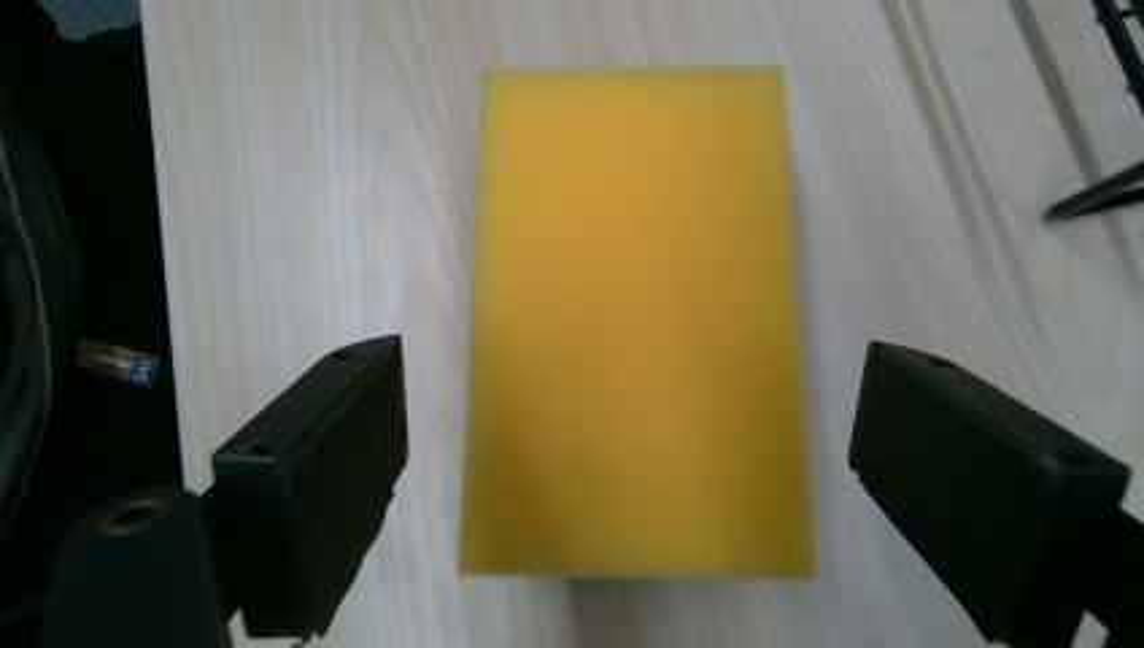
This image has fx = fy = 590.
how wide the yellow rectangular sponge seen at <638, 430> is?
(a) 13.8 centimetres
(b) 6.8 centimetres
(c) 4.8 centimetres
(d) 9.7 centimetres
b
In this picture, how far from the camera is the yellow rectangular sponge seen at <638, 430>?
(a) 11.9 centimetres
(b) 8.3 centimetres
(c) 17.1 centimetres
a
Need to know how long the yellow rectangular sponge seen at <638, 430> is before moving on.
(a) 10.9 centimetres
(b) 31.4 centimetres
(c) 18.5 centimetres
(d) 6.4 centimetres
a
